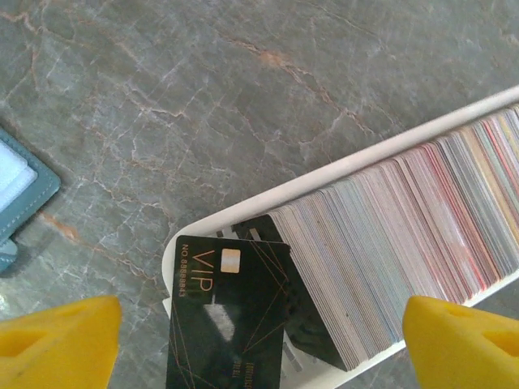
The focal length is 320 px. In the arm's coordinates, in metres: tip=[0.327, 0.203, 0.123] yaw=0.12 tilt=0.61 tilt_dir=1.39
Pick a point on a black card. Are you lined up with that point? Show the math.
Black card: at (223, 301)
Where the gripper would land if lowered vertically: (239, 282)
Error right in the picture ≈ -0.007 m
Error up in the picture ≈ -0.009 m
Picture right, in the arm's axes = (cos(yaw), sin(yaw)) = (cos(0.12), sin(0.12)) = (0.993, 0.120)
Picture up, in the arm's axes = (-sin(yaw), cos(yaw)) = (-0.120, 0.993)
Move = error right × picture right + error up × picture up = -0.007 × (0.993, 0.120) + (-0.009) × (-0.120, 0.993) = (-0.006, -0.010) m
New position = tip + move = (0.327, 0.203) + (-0.006, -0.010) = (0.321, 0.193) m
Distance to move = √((-0.006)² + (-0.010)²) = 0.012 m
Lined up (within 0.02 m)? 0.012 < 0.02, so yes
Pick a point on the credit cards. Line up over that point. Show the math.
Credit cards: at (405, 228)
Where the gripper would land if lowered vertically: (239, 282)
Error right in the picture ≈ 0.084 m
Error up in the picture ≈ 0.025 m
Picture right, in the arm's axes = (cos(yaw), sin(yaw)) = (cos(0.12), sin(0.12)) = (0.993, 0.120)
Picture up, in the arm's axes = (-sin(yaw), cos(yaw)) = (-0.120, 0.993)
Move = error right × picture right + error up × picture up = 0.084 × (0.993, 0.120) + 0.025 × (-0.120, 0.993) = (0.080, 0.035) m
New position = tip + move = (0.327, 0.203) + (0.080, 0.035) = (0.407, 0.238) m
Distance to move = √(0.080² + 0.035²) = 0.087 m
Lined up before moving (within 0.02 m)? 0.087 ≥ 0.02, so no
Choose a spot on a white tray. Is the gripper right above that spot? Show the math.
White tray: at (340, 166)
Where the gripper would land if lowered vertically: (239, 282)
Error right in the picture ≈ 0.055 m
Error up in the picture ≈ 0.058 m
Picture right, in the arm's axes = (cos(yaw), sin(yaw)) = (cos(0.12), sin(0.12)) = (0.993, 0.120)
Picture up, in the arm's axes = (-sin(yaw), cos(yaw)) = (-0.120, 0.993)
Move = error right × picture right + error up × picture up = 0.055 × (0.993, 0.120) + 0.058 × (-0.120, 0.993) = (0.048, 0.064) m
New position = tip + move = (0.327, 0.203) + (0.048, 0.064) = (0.375, 0.267) m
Distance to move = √(0.048² + 0.064²) = 0.080 m
Lined up (within 0.02 m)? 0.080 ≥ 0.02, so no
